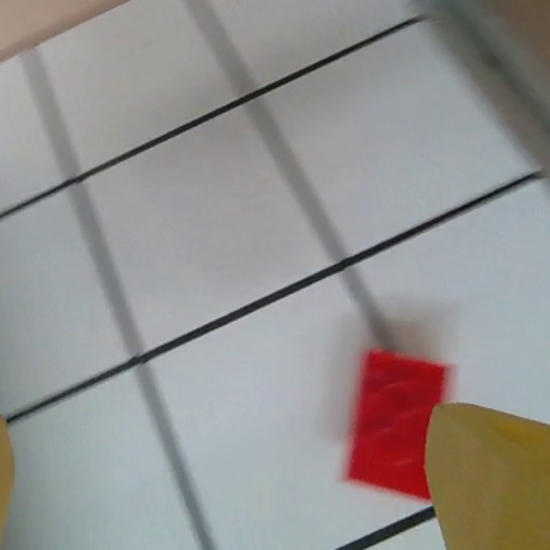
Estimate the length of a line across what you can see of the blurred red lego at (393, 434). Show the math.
Real span ≈ 4.8 cm
Endpoints: (385, 488), (407, 355)
Span in pixels = √((407 - 385)² + (488 - 355)²) = 135 px
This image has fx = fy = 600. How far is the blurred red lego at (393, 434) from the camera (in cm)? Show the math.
Distance = focal length × real span / span in pixels = 600 × 4.8 / 135 = 21.3 cm
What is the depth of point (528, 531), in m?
0.065
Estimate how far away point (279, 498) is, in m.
0.232
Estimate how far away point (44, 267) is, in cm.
29.0
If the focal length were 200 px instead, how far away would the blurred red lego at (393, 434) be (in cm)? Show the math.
Distance = focal length × real span / span in pixels = 200 × 4.8 / 135 = 7.1 cm
